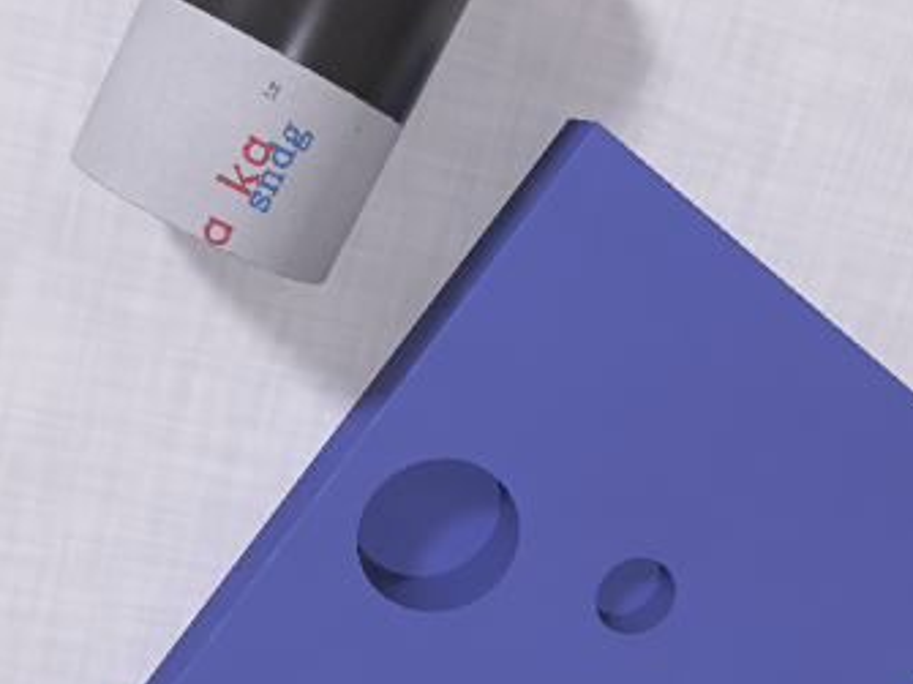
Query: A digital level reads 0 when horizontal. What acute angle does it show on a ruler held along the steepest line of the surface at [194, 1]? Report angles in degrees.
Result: 40
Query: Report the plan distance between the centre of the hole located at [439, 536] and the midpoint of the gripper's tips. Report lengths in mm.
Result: 28
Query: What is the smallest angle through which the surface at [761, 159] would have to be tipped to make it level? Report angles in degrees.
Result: 0
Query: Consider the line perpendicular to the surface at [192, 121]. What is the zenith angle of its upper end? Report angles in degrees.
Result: 20
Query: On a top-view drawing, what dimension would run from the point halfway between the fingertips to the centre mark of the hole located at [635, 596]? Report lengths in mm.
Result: 47
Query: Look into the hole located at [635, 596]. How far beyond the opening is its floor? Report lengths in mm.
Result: 7
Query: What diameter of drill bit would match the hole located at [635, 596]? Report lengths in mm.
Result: 12
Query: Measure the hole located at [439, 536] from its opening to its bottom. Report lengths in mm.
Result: 12
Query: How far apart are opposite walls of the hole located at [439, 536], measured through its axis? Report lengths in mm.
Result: 23
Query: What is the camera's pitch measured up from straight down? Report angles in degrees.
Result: 17
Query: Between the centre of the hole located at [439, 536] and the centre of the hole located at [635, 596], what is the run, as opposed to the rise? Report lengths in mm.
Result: 32
